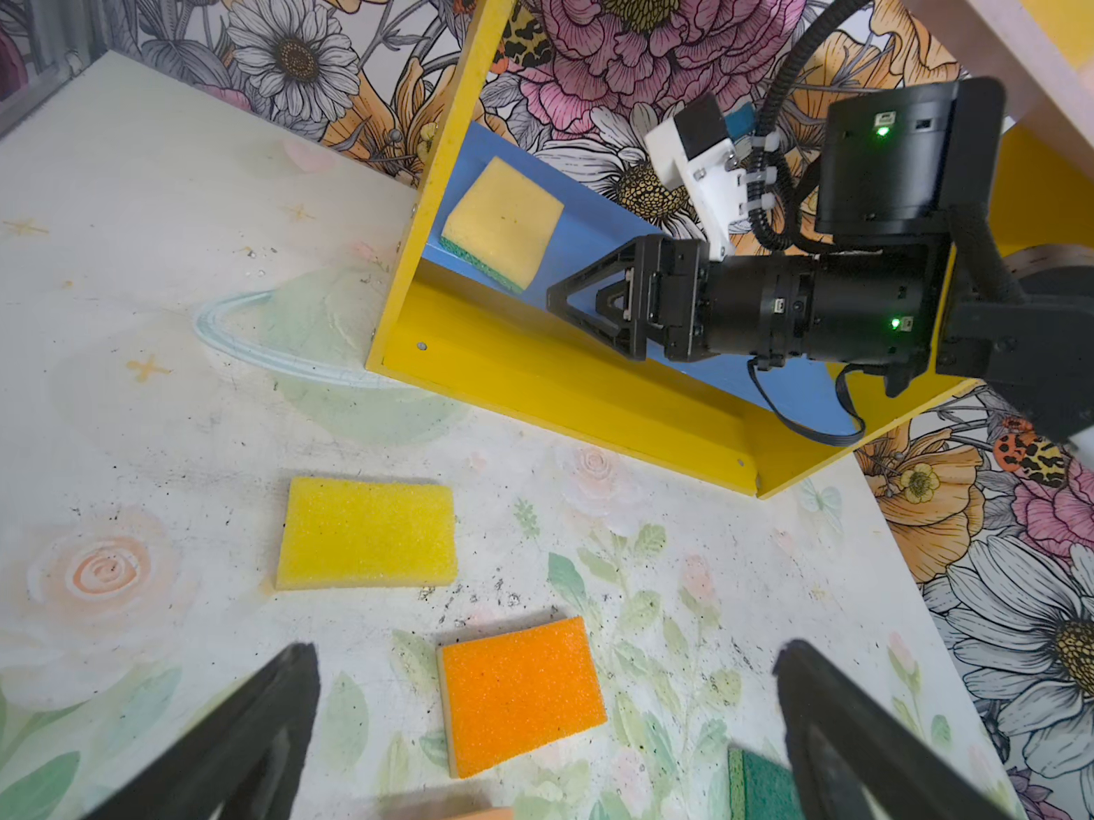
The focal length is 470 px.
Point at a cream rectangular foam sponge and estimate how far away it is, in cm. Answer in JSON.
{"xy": [504, 216], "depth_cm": 35.6}
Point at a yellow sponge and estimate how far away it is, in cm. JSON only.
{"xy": [365, 533], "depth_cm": 32.7}
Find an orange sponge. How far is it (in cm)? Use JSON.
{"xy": [522, 696], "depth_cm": 32.2}
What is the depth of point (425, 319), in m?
0.471
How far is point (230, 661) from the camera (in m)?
0.272
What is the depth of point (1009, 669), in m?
0.653
